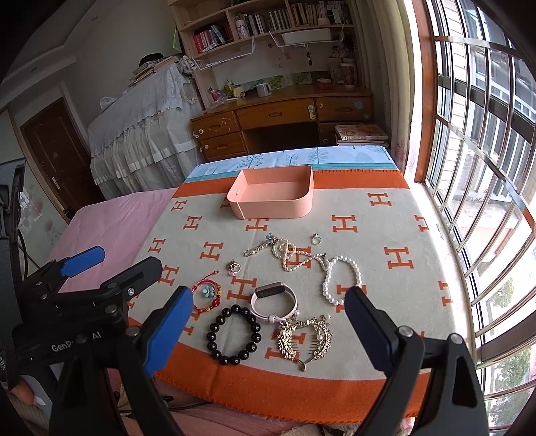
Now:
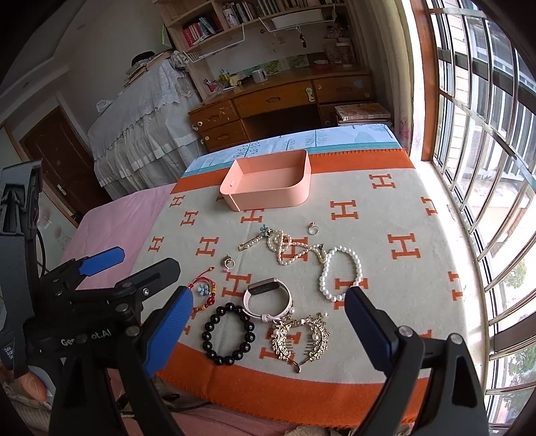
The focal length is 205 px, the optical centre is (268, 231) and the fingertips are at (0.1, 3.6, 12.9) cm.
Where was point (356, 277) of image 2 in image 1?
[356, 283]
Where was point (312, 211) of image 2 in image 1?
[314, 223]
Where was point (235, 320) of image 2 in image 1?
[241, 322]
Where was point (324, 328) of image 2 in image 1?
[328, 329]
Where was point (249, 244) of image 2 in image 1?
[255, 251]
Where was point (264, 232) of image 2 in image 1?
[270, 240]
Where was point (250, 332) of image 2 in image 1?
[256, 333]
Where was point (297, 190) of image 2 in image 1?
[302, 203]
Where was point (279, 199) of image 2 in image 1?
[283, 210]
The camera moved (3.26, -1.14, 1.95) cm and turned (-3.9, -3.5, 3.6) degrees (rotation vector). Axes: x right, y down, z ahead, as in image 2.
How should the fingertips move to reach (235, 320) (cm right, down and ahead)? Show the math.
Same point in image 1: (241, 322)
Lens distortion: small
With the camera's turn undone = (241, 322) rotated by (3.9, 3.5, -3.6) degrees = (259, 306)
Shift in x = 259 - 235 = 24 px
Pixels from centre = 259 - 268 = -9 px
Depth = (focal length * move right - pixels from centre * move ahead) / shift = (205 * 3.26 - (-9) * 1.95) / 24 = (668.3 - (-17.55)) / 24 = 685.85 / 24 = 28.6 cm
Right of the camera ≈ -5.0 cm
Down from the camera ≈ 13.5 cm
From the fingertips = (right, down, depth) - fingertips = (-5.0, 13.5, 28.6) - (0.1, 3.6, 12.9) = (-5.1, 9.9, 15.7) cm
If I closed now, would that point be between the fingertips? no
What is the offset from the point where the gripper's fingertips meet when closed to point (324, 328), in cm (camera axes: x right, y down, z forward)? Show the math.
Same point in image 1: (328, 329)
Lens distortion: too large to triangulate
Depth by eye ≈ 22.7 cm
Right of the camera ≈ 6.9 cm
Down from the camera ≈ 12.1 cm
From the fingertips = (right, down, depth) - fingertips = (6.9, 12.1, 22.7) - (0.1, 3.6, 12.9) = (6.8, 8.5, 9.8) cm
If I closed now, would that point be between the fingertips? no
